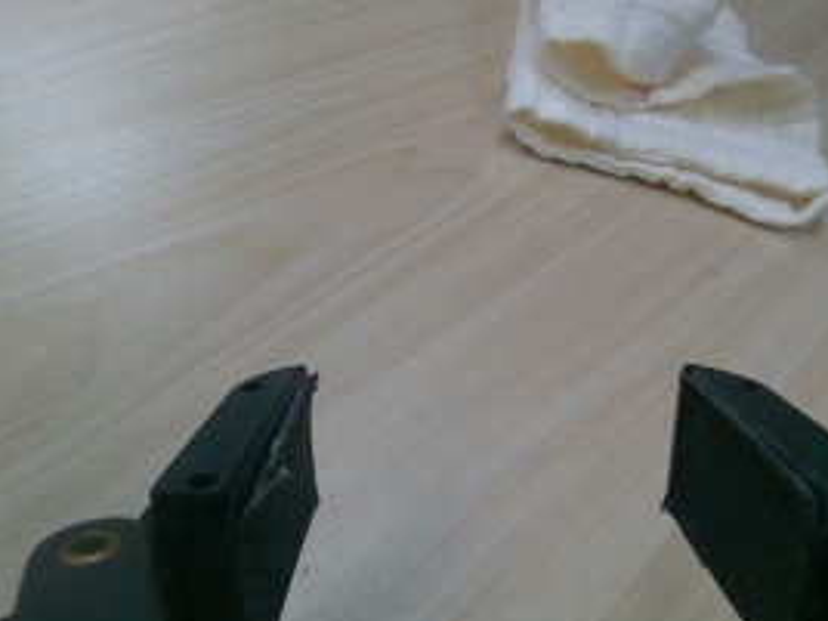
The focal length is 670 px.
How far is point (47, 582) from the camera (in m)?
0.062
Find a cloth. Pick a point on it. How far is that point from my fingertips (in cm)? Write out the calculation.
Where the fingertips would meet: at (486, 415), depth ≈ 11.4 cm
Cloth: at (644, 100), depth ≈ 28.1 cm
Ahead = object depth - fingertip depth = 28.1 - 11.4 = 16.7 cm
Right of the fingertips ≈ 8.0 cm
Down from the fingertips ≈ -12.1 cm
Distance = √(ahead² + right² + down²) = √(16.7² + 8.0² + (-12.1)²) = 22.1 cm
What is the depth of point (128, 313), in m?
0.181
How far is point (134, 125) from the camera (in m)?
0.228
